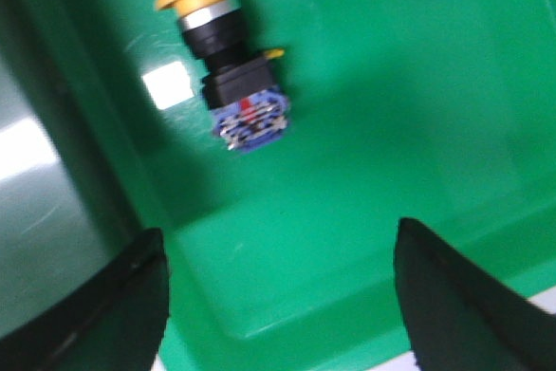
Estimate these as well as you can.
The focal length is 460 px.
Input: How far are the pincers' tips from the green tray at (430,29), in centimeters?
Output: 15.8
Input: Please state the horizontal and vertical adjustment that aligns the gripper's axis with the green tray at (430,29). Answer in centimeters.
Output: right by 7.4, then up by 3.8
